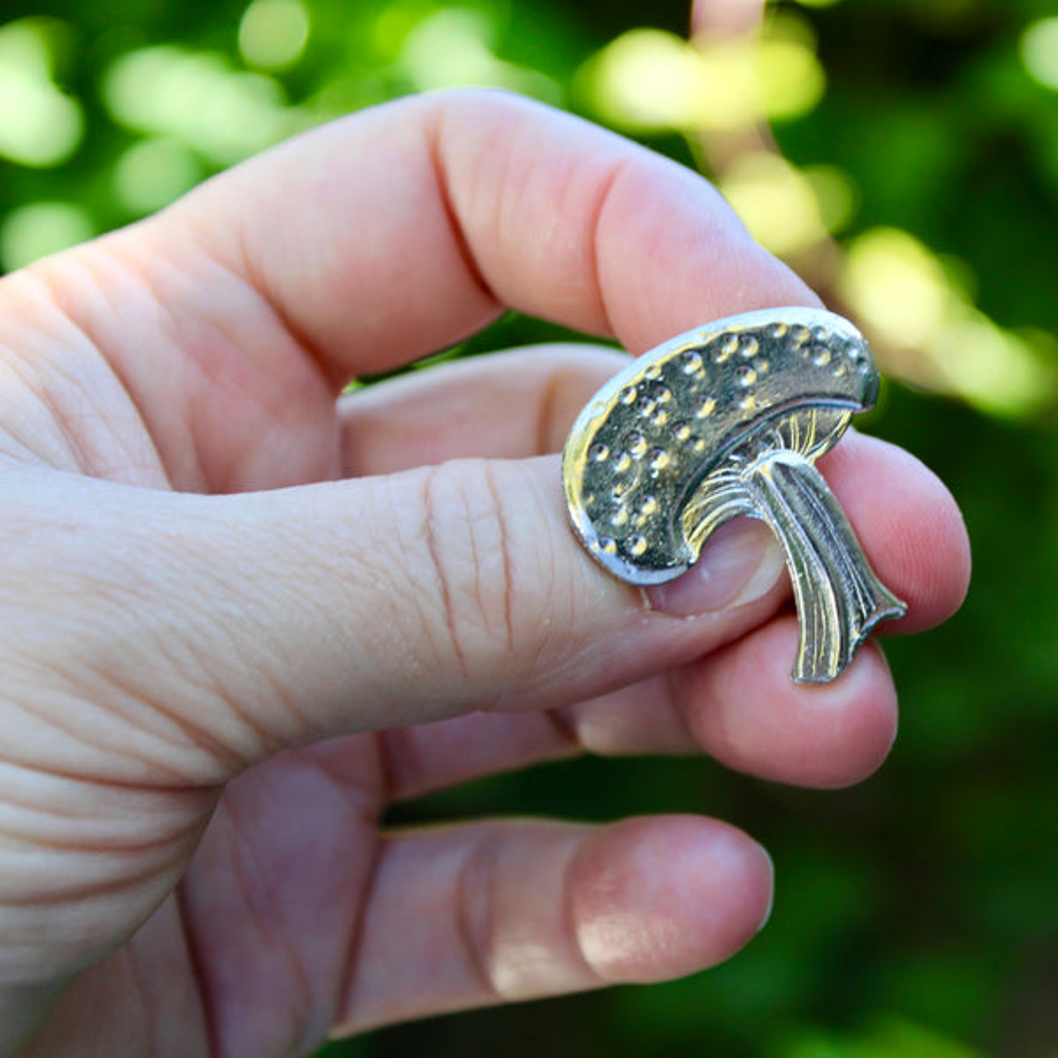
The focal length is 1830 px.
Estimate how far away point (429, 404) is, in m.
0.21
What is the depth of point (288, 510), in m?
0.14
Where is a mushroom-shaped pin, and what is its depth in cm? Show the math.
Pixel: (736, 464)
Endpoints: (644, 355), (870, 630)
Span in pixels = √((870 - 644)² + (630 - 355)²) = 356 px
Real span ≈ 3.0 cm
Depth = focal length × real span / span in pixels = 1830 × 3.0 / 356 = 15.4 cm
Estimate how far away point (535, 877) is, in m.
0.19
